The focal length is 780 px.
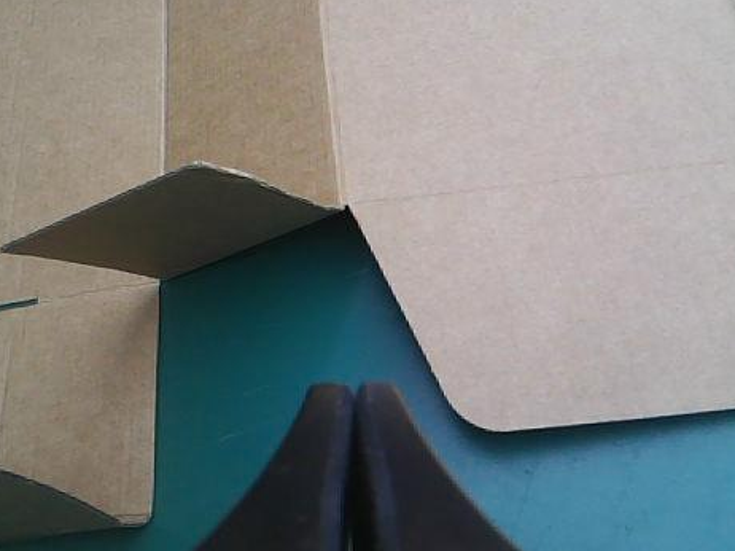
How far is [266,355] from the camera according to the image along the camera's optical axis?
0.331 metres

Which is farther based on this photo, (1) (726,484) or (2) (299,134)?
(2) (299,134)

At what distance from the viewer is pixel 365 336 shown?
32.5 centimetres

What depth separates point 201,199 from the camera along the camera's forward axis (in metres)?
0.272

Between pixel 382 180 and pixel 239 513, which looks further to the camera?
pixel 382 180

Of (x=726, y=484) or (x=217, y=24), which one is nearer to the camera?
(x=726, y=484)

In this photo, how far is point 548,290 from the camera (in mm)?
312

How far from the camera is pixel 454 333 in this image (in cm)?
30.8

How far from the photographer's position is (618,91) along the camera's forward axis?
349mm

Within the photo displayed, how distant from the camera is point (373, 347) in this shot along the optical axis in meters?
0.323

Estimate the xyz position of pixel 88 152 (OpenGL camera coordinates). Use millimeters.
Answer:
(-143, 63, -398)

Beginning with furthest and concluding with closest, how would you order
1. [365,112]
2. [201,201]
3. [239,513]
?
1. [365,112]
2. [201,201]
3. [239,513]

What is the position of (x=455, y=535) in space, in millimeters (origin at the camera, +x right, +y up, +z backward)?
(9, -26, -81)

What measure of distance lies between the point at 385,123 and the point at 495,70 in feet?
0.187

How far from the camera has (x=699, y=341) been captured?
0.965 ft

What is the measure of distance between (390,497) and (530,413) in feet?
0.687

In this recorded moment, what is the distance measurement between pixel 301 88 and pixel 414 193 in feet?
0.286

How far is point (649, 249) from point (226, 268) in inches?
7.03

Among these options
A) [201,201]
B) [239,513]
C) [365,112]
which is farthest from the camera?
[365,112]

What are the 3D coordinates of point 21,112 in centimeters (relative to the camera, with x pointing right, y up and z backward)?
(-18.7, 8.8, -41.9)

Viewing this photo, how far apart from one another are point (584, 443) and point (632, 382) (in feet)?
0.091

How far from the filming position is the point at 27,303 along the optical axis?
366 millimetres

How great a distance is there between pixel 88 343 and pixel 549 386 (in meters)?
0.199
